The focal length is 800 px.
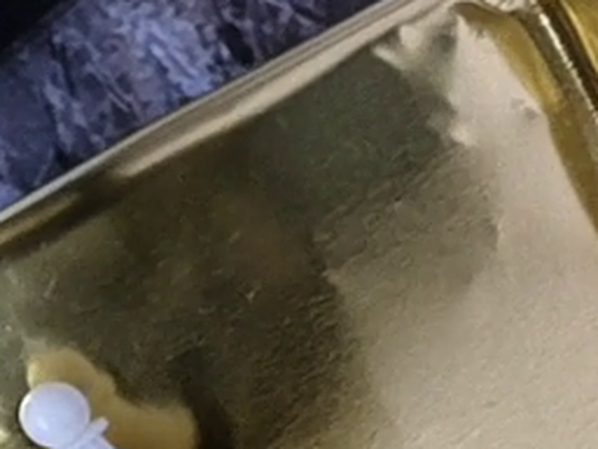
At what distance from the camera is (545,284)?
10.5cm

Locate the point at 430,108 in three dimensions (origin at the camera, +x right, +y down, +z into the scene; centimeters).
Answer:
(1.6, -1.3, 9.5)

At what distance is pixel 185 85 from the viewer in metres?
0.090

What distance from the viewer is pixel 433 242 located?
10.0cm

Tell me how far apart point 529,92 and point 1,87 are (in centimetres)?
6.4

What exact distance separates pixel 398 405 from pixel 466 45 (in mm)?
47

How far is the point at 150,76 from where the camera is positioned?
8.9 centimetres

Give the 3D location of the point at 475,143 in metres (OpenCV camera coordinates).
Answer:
(0.022, -0.009, 0.098)

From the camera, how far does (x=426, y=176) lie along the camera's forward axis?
0.319ft

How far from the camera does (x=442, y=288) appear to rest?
0.102 metres

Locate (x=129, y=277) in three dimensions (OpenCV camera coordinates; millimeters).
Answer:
(-20, 6, 93)

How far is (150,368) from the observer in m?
0.096

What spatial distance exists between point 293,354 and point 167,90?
1.42 inches

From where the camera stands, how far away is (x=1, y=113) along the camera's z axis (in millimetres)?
87

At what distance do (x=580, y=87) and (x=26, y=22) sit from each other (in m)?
0.068

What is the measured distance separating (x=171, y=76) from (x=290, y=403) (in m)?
0.044

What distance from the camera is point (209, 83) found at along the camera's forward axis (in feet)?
0.298
